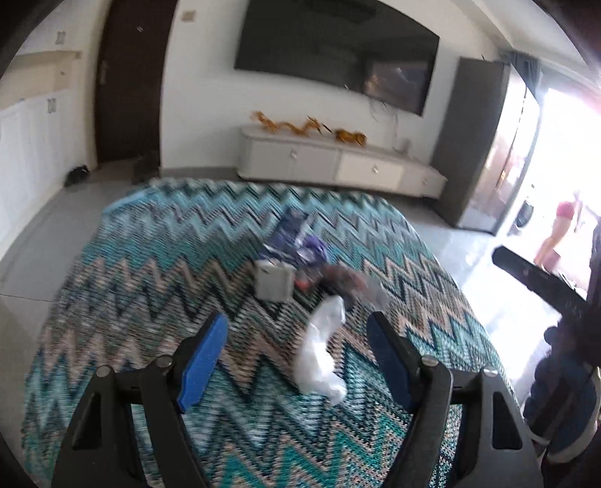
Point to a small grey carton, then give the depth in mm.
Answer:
(273, 282), 232 mm

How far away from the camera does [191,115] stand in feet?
4.117

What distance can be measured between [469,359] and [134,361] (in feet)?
1.256

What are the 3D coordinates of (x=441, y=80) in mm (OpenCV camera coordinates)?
(1371, -1641, 1387)

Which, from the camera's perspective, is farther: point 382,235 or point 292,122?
point 292,122

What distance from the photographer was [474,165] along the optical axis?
1.470 meters

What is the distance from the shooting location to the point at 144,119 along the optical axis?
61.76 inches

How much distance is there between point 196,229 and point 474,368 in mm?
441

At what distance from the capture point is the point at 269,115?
55.00 inches

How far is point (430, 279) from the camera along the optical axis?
1.093 ft

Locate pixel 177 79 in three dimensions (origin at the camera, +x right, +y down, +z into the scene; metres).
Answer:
(-0.806, -1.164, 1.060)

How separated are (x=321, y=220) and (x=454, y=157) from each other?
210.7cm

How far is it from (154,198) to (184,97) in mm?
1332

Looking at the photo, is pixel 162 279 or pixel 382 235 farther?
pixel 382 235

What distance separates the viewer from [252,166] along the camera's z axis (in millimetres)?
1343

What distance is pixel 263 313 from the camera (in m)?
0.236

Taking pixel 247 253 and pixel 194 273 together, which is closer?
pixel 194 273

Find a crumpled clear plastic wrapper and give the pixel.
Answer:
[321,345]

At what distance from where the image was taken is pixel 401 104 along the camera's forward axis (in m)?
1.487
